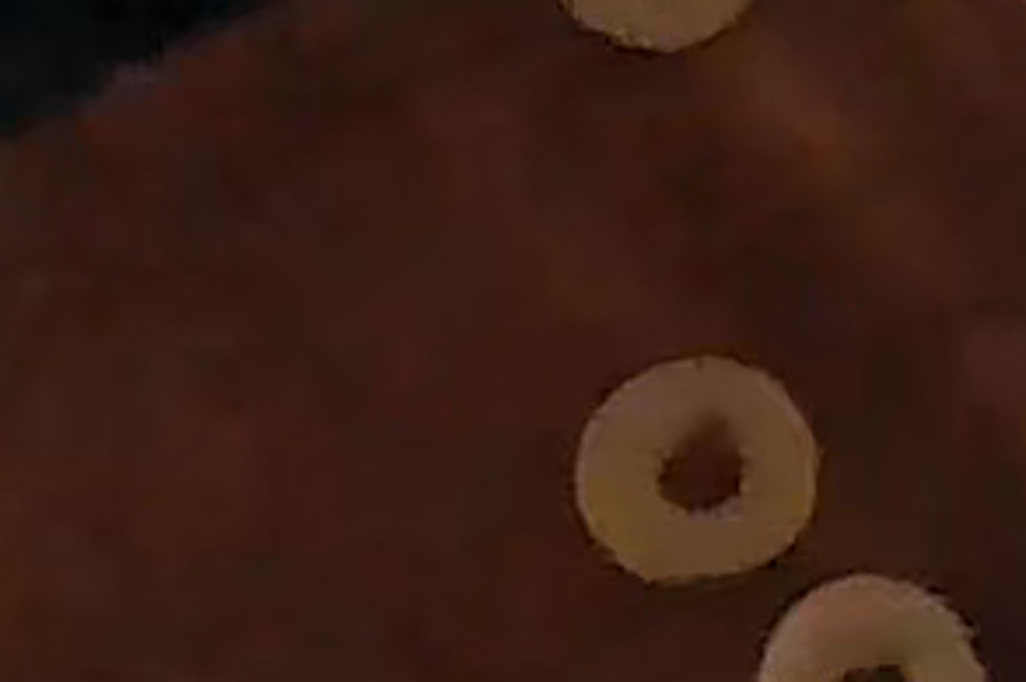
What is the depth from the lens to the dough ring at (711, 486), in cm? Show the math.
Opposite edges: (573, 473), (820, 473)
True span parallel to the image plane ~ 7.8 cm
Apparent span = 820 - 573 = 247 px
Focal length ~ 1970 px
Distance = focal length * true span / apparent span = 1970 * 7.8 / 247 = 62.2 cm
